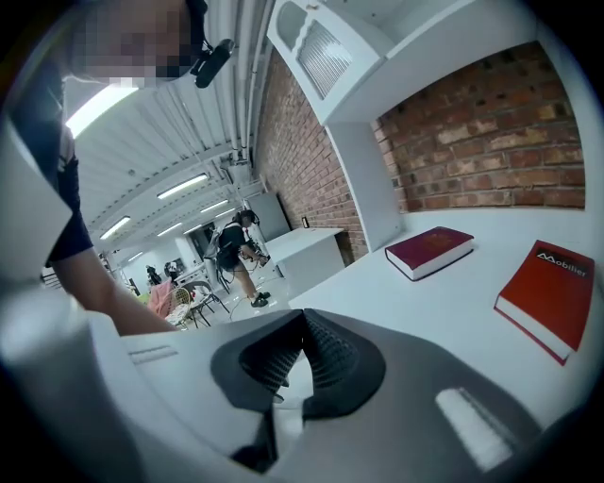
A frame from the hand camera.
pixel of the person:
column 237, row 246
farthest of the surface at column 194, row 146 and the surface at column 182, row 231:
surface at column 182, row 231
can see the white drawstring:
N
